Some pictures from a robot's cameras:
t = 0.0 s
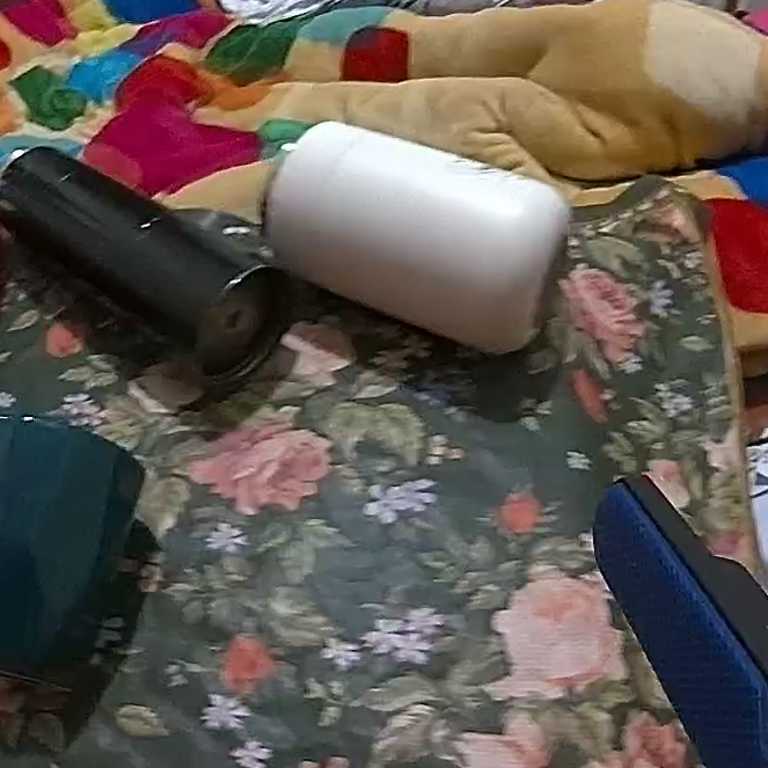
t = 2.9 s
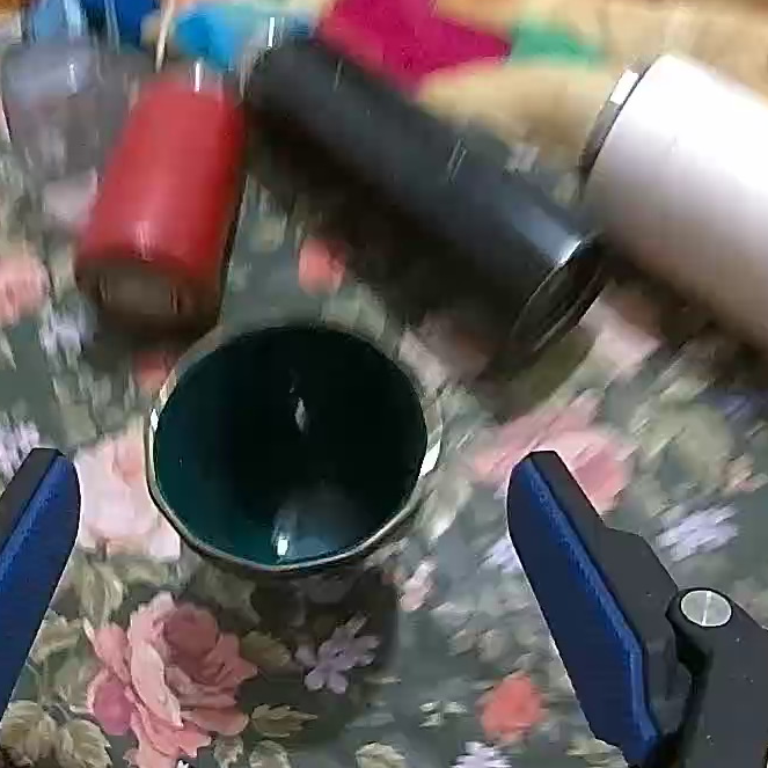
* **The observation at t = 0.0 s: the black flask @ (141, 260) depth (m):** 0.325
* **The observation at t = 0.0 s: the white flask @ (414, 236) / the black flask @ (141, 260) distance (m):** 0.123
